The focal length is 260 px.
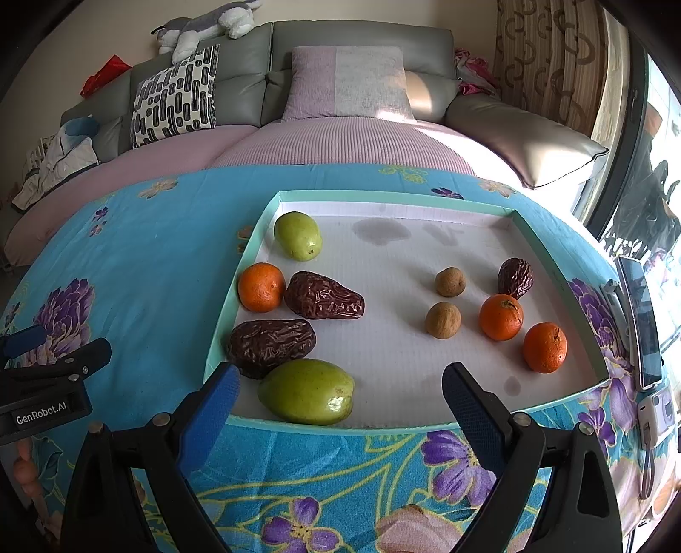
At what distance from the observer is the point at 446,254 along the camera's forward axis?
9.57 inches

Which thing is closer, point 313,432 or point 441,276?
point 313,432

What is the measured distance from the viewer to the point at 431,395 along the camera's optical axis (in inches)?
6.00

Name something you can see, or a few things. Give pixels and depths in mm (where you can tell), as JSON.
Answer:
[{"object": "white floor", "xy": [383, 276], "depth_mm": 220}, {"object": "orange tangerine", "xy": [261, 287], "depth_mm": 176}, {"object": "smaller date", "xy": [516, 277], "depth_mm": 188}, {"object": "grey sofa", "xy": [358, 39]}]

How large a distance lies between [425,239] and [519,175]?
458mm

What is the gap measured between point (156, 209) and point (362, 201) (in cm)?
31.3

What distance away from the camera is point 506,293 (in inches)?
7.57

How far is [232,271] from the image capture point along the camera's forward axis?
228 millimetres

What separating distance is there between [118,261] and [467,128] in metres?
0.959

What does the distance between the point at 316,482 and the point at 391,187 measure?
34.7 centimetres

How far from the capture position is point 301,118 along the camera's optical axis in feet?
2.169

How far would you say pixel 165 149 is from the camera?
0.571 meters

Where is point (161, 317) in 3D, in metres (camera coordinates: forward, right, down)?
(0.188, -0.155, 0.022)

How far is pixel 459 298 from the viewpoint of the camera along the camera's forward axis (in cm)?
20.5

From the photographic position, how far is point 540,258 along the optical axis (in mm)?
222

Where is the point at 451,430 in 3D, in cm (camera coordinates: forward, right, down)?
(13.7, 7.1, 8.7)

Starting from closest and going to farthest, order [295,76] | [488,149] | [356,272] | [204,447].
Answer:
[204,447], [356,272], [488,149], [295,76]

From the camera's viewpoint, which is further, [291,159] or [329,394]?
[291,159]
